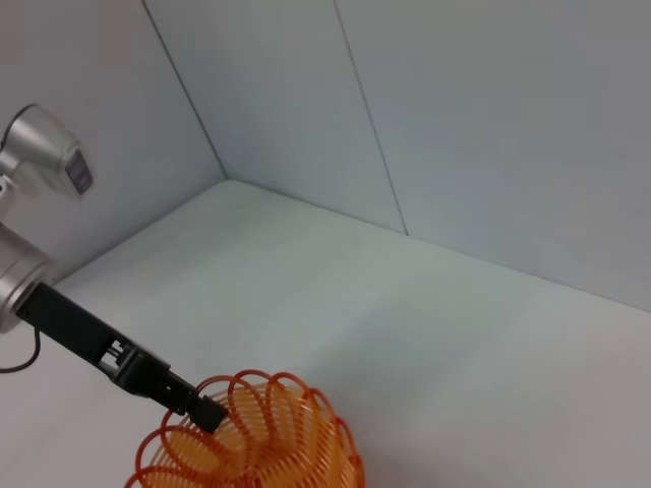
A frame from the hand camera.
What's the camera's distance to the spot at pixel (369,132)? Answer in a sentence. The camera sees the spot at pixel (369,132) at a depth of 55.9 cm.
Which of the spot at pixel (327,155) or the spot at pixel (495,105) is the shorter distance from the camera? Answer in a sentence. Comparing the spot at pixel (327,155) and the spot at pixel (495,105), the smaller distance from the camera belongs to the spot at pixel (495,105).
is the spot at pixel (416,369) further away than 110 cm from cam no
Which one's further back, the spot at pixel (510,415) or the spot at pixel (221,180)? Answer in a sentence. Comparing how far the spot at pixel (510,415) and the spot at pixel (221,180) are from the camera, the farther is the spot at pixel (221,180).
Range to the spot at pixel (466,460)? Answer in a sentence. The camera is separated from the spot at pixel (466,460) by 38.8 cm.
